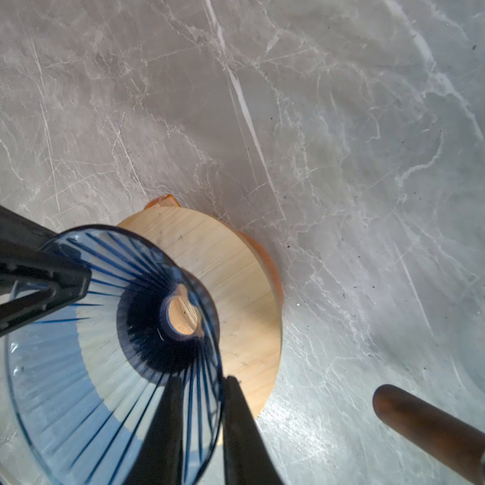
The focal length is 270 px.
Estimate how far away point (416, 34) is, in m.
0.194
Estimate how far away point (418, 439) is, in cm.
14.0
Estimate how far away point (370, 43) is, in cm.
20.3
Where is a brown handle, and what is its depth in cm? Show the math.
Location: (456, 443)
Edge pixels: (424, 450), (445, 412)
Size in pixels = sqrt((445 - 424)^2 + (450 - 412)^2) = 43 px
True size: about 2.1 cm
Distance from the camera = focal length * true size / size in pixels = 270 * 2.1 / 43 = 13.2 cm
